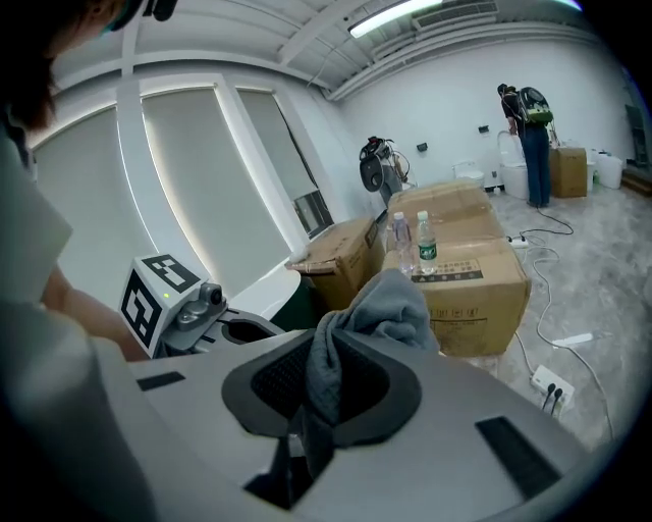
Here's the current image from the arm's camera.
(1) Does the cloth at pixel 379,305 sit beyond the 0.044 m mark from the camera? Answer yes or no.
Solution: Yes.
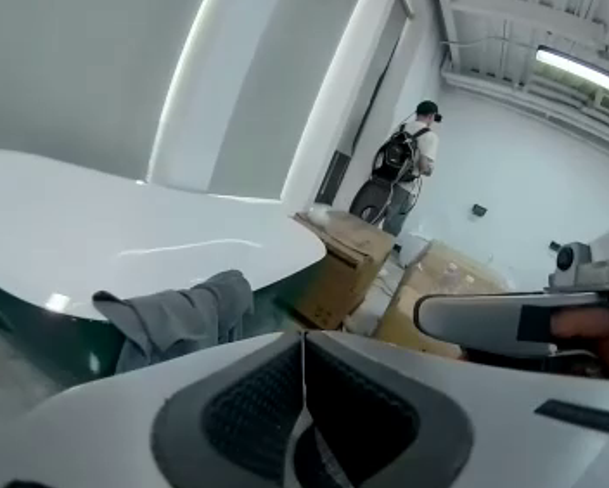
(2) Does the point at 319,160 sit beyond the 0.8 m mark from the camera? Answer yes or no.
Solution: Yes.
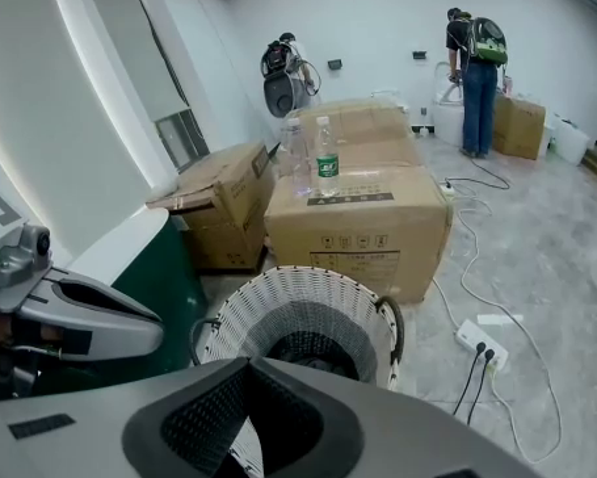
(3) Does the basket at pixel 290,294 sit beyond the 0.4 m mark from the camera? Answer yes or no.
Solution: Yes.
